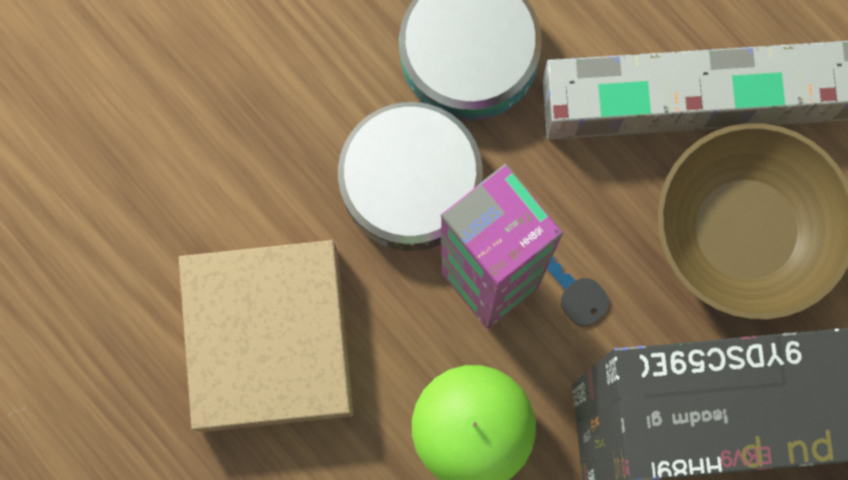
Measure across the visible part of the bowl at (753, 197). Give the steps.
Actual span ≈ 11.4 cm
Endpoints: (753, 124), (753, 318)
Span in the image = 318 - 124 = 194 px
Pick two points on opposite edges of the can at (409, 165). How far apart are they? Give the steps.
Actual span ≈ 8.6 cm
Endpoints: (366, 234), (445, 111)
Span in the image = sqrt((445 - 366)^2 + (234 - 111)^2) = 146 px
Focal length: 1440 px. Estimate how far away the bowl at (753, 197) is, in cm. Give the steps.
Depth = focal length * actual span / span in the image = 1440 * 11.4 / 194 = 84.6 cm
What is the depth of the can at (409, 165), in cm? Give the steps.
Depth = focal length * actual span / span in the image = 1440 * 8.6 / 146 = 84.8 cm
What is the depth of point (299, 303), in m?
0.827
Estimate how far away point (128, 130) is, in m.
0.882
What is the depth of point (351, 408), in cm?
83.8
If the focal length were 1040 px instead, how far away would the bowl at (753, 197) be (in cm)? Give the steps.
Depth = focal length * actual span / span in the image = 1040 * 11.4 / 194 = 61.1 cm
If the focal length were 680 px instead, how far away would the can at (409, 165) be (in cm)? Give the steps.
Depth = focal length * actual span / span in the image = 680 * 8.6 / 146 = 40.1 cm
